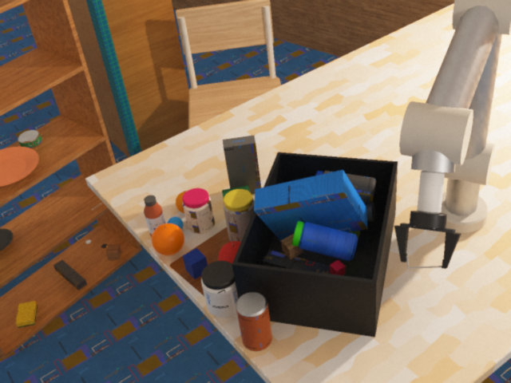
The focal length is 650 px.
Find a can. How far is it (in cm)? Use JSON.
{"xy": [254, 321], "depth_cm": 132.7}
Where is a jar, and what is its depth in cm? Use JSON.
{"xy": [325, 240], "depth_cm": 139.7}
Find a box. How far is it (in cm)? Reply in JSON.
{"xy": [311, 204], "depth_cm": 141.5}
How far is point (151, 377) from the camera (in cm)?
242.3
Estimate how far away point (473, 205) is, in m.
1.586
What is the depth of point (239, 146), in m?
1.697
